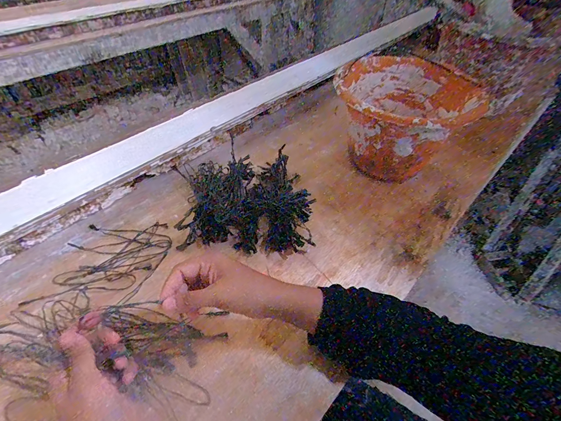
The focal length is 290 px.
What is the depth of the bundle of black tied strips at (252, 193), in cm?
51.0
